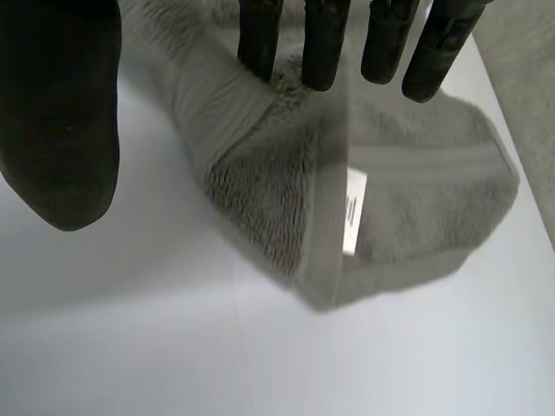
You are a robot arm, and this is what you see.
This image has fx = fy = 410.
Measure how much further back the point at (x=539, y=305) is relative to the point at (x=101, y=319). Use mm. No need to be exact. Format: JSON -> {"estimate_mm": 304}
Estimate how far from the lens the point at (x=112, y=362) is. Use mm. No need to be exact. Format: JSON -> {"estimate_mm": 156}
Need depth of the point at (x=553, y=133) from the camera. Use mm. No need to be exact. Format: JSON -> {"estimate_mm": 571}
the depth at the point at (x=459, y=258) (mm)? No need to be exact. Format: JSON -> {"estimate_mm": 330}
Find the real distance, not the image one, between the point at (x=400, y=364) and the point at (x=459, y=258). Use mm. No need to be exact. Format: JSON -> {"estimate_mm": 112}
I'd like the distance from the camera to the point at (x=422, y=286). Use mm. No need to be exact. Format: JSON -> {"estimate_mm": 293}
